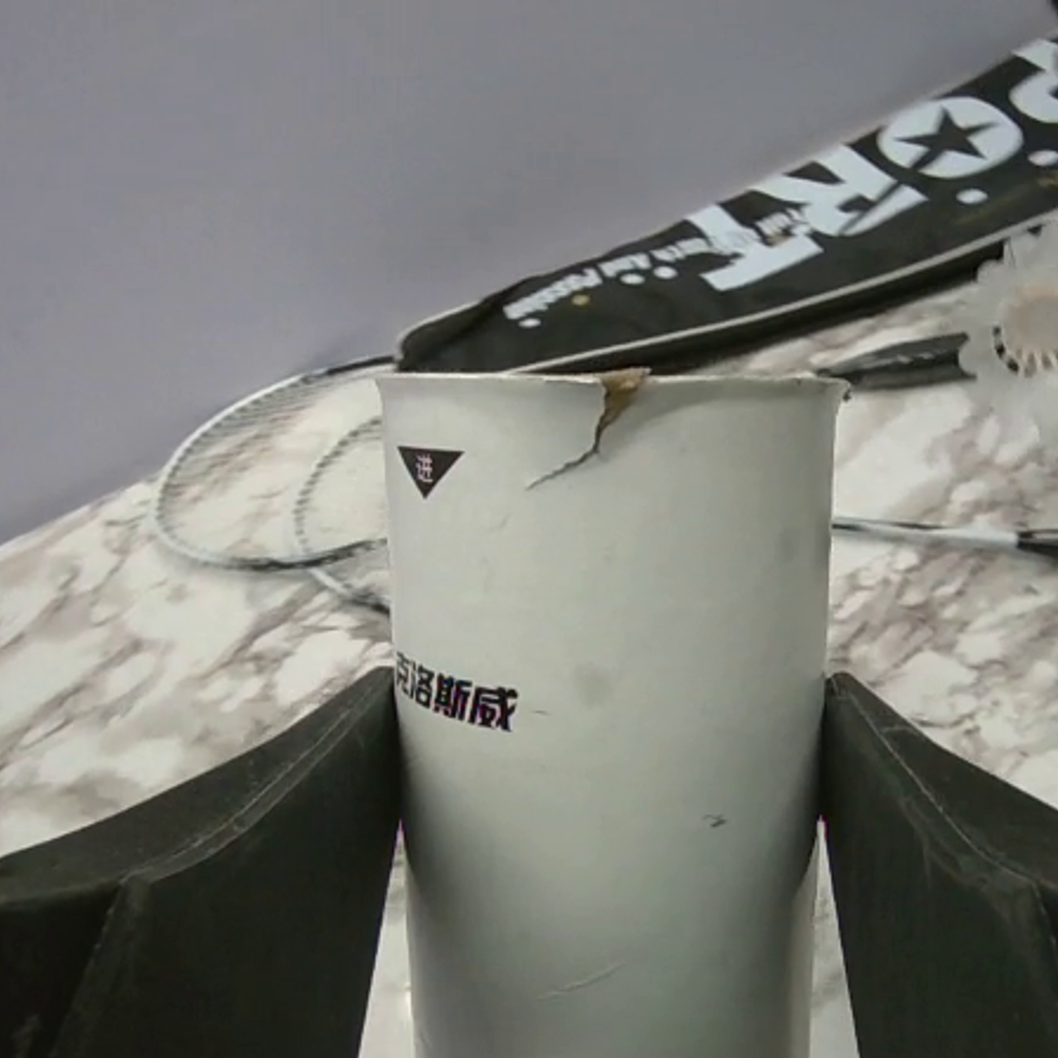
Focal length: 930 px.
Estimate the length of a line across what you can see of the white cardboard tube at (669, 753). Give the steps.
Actual size: about 5.6 cm
Endpoints: (405, 753), (815, 753)
Size in pixels = 815 - 405 = 410 px
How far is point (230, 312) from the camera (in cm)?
63.6
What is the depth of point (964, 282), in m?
0.60
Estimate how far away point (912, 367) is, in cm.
54.6
